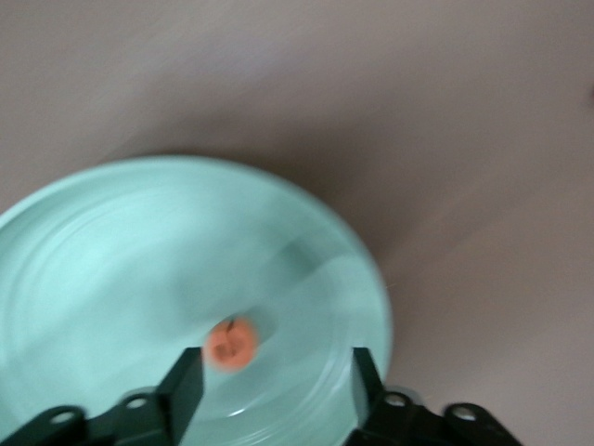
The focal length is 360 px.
From the hand's current position, the green plate at 133,255 is to the left.
